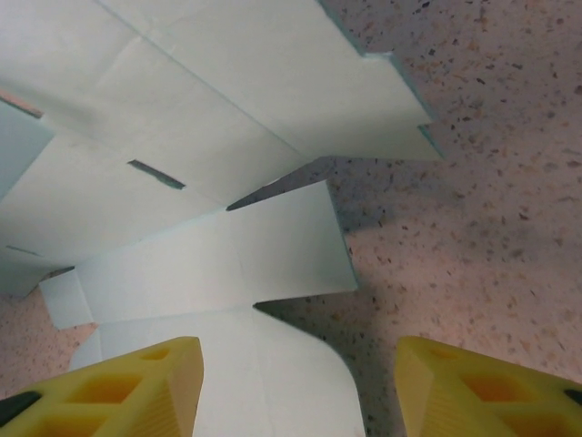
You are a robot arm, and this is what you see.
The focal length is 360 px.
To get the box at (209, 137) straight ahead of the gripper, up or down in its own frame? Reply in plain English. In gripper coordinates, pointing straight at the box at (209, 137) requires the gripper to move up.
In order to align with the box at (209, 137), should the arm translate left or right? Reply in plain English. In the photo, the box at (209, 137) is found to the left of the gripper.
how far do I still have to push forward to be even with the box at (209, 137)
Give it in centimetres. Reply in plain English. Along the tool axis, the box at (209, 137) sits beyond the tool tip by 3.2 cm.
